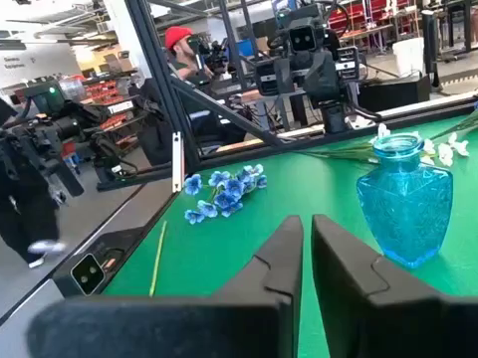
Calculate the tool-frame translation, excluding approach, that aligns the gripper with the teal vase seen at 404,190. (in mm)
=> Right by 102 mm, down by 52 mm.
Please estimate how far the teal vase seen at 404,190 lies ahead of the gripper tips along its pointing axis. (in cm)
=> Approximately 16.1 cm.
